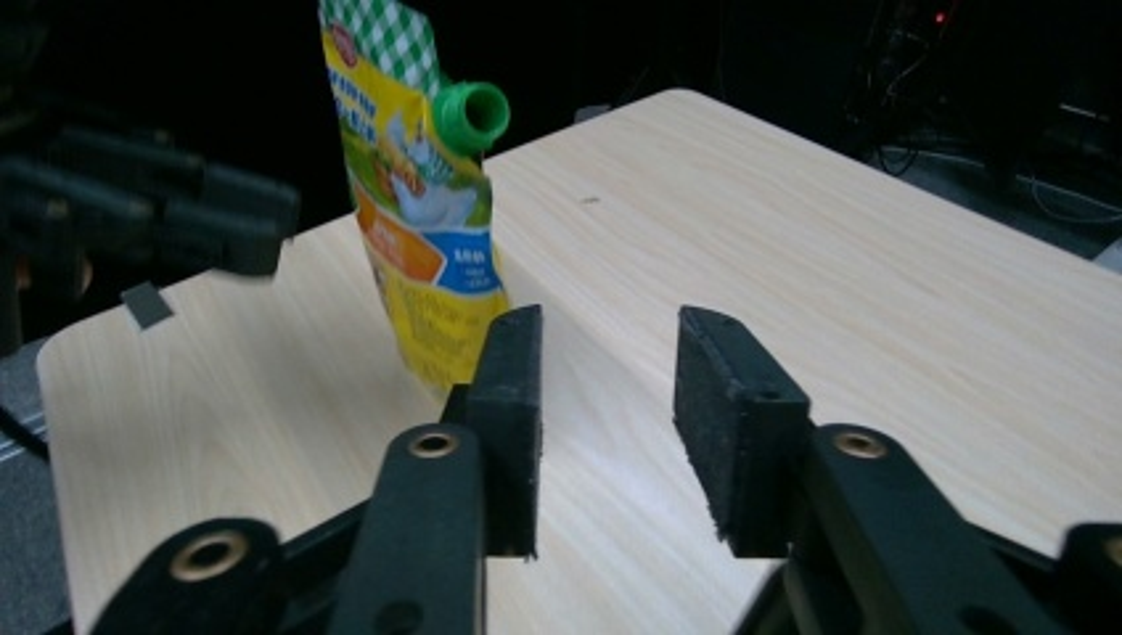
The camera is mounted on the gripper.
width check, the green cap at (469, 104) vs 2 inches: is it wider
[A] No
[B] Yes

[A]

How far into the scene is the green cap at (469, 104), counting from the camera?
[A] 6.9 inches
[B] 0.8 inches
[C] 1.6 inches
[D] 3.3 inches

[A]

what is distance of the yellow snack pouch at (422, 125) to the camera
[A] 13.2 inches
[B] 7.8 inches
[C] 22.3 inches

[B]

